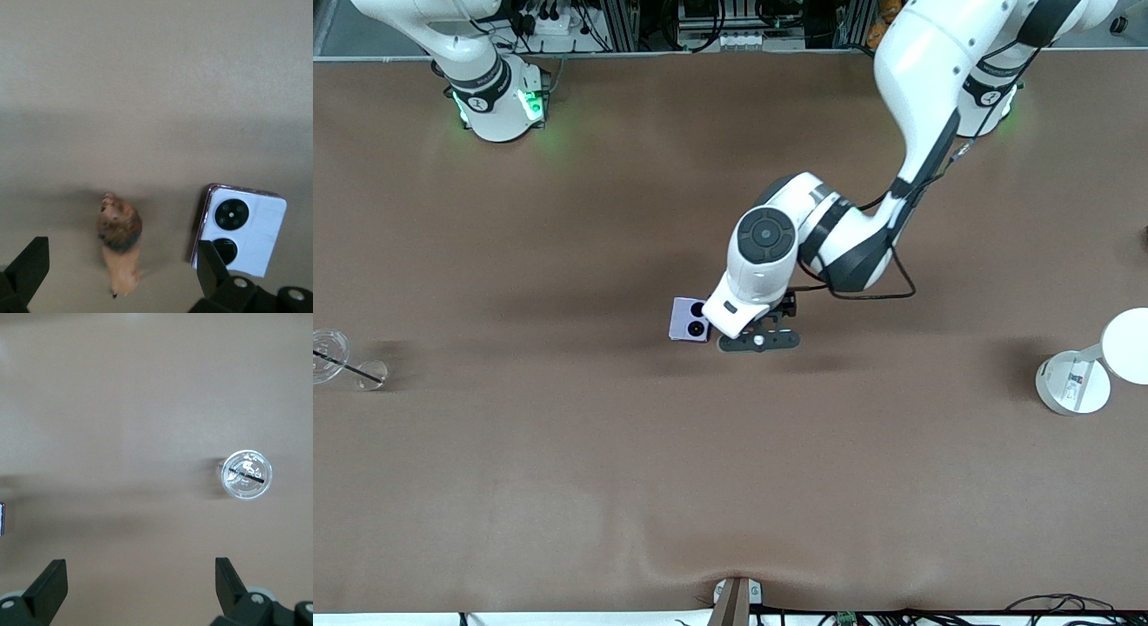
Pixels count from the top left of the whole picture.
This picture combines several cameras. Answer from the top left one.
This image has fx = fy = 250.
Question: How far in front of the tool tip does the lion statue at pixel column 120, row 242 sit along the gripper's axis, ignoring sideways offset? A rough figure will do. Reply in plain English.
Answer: The forward distance from the fingertips along the tool axis to the lion statue at pixel column 120, row 242 is 0.02 m.

